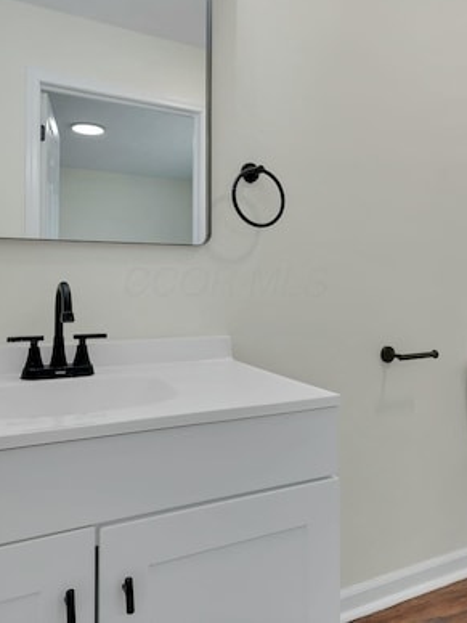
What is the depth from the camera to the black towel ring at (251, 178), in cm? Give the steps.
Opposite edges: (258, 164), (258, 229)
True span parallel to the image plane: about 18.9 cm
Apparent span = 229 - 164 = 65 px
Focal length: about 490 px
Distance = focal length * true span / apparent span = 490 * 18.9 / 65 = 142.5 cm
